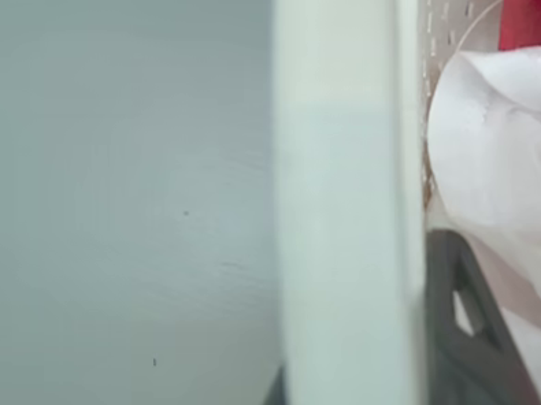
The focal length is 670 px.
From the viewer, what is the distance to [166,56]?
24.0cm

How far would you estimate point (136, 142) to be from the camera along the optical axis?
241 mm

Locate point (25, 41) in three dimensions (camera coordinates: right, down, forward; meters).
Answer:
(-0.084, -0.056, 0.254)

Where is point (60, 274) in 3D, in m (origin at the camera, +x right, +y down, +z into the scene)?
(-0.070, 0.025, 0.243)

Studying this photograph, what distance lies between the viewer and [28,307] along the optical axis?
0.243 meters

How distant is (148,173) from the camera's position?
0.236m

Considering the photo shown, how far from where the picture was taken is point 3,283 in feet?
0.809

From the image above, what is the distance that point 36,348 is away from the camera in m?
0.239

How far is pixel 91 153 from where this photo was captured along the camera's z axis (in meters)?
0.247

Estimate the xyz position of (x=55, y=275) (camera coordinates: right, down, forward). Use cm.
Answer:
(-7.2, 2.5, 24.3)

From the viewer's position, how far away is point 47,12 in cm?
25.3

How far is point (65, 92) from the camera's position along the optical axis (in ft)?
0.826
